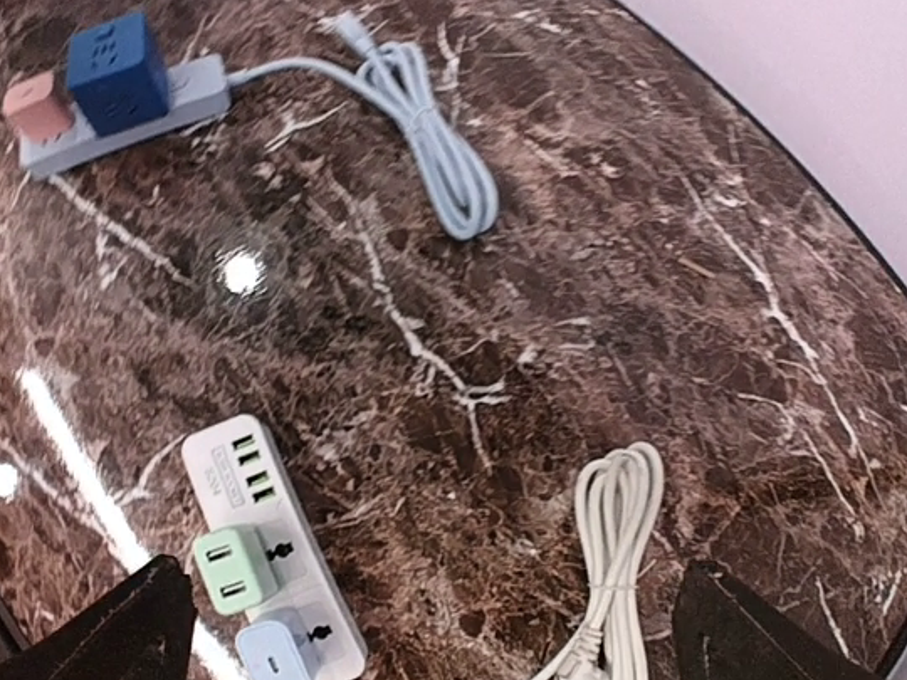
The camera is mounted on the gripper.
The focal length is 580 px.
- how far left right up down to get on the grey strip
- To point right at the grey strip, I need to shift 18.2 cm left and 6.7 cm up.
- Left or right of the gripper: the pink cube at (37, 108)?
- With the gripper as reference, the pink cube at (37, 108) sits to the left.
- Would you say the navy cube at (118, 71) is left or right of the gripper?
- To reach the navy cube at (118, 71), the hand has to go left.
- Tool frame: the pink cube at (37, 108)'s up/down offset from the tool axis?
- For the arm to point straight at the pink cube at (37, 108), its up/down shift in the gripper's own frame is 7.4 cm up.
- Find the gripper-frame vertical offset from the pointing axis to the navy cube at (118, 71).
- In the eye-in-hand camera, the up/down gap between the gripper's aim and the navy cube at (118, 71) is 9.0 cm up.
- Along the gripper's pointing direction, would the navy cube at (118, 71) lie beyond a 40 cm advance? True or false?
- false
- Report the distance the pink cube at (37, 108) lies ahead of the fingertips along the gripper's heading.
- Measured along the approach axis, the fingertips are short of the pink cube at (37, 108) by 29.2 cm.
